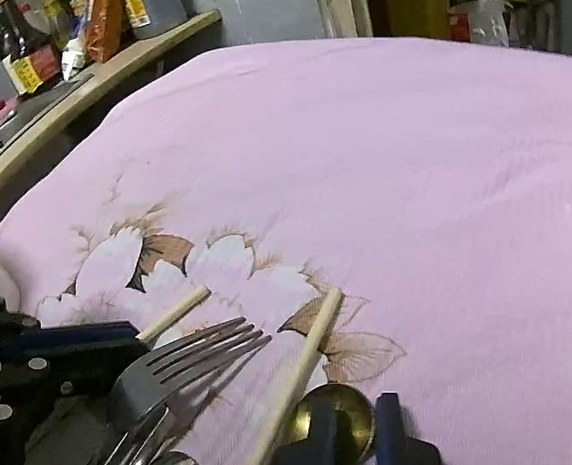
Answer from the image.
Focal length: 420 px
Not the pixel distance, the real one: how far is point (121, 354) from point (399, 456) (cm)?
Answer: 11 centimetres
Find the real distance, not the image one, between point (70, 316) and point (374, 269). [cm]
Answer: 15 centimetres
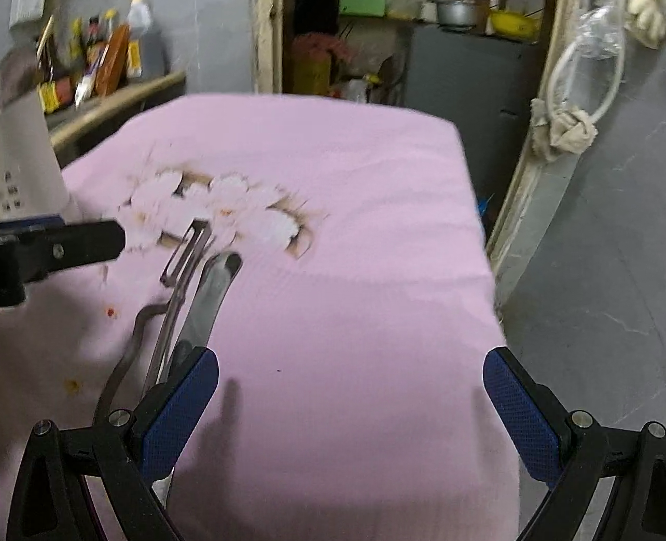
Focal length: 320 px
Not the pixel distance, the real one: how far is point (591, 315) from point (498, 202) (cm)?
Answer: 52 centimetres
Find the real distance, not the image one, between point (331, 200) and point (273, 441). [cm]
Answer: 17 centimetres
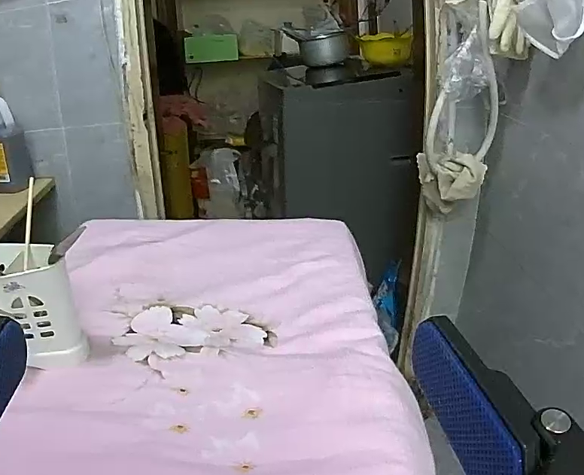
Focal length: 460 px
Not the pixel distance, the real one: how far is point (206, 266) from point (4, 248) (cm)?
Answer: 28 centimetres
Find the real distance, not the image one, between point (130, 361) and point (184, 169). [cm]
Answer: 152 centimetres
